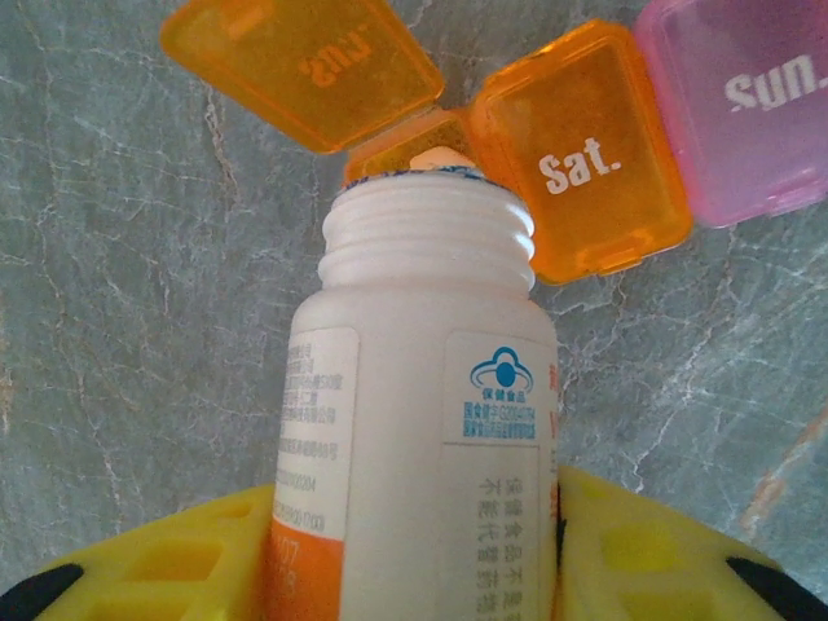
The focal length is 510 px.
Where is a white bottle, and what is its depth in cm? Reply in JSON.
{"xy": [415, 505], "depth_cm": 6.1}
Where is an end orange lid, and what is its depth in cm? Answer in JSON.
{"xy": [331, 70], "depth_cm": 7.7}
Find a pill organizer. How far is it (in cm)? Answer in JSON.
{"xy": [738, 65], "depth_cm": 7.7}
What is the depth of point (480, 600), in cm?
6.1
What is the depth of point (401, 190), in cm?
7.3
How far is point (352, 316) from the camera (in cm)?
6.9
